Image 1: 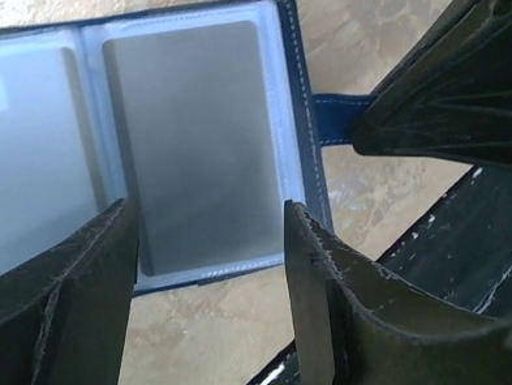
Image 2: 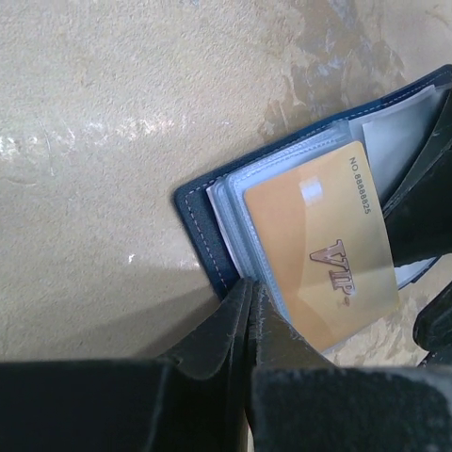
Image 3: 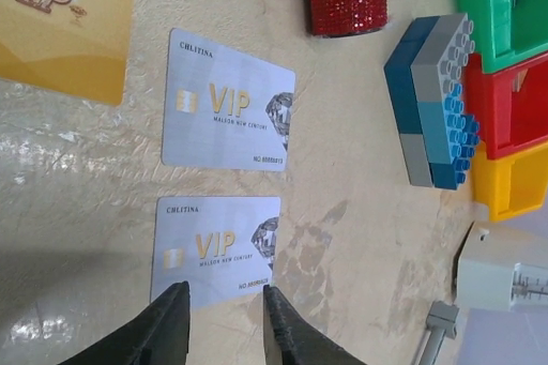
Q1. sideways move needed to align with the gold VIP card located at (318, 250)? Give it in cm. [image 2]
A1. right: 2.7

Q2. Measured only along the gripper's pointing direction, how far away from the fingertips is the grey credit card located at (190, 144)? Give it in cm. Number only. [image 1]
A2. 3.0

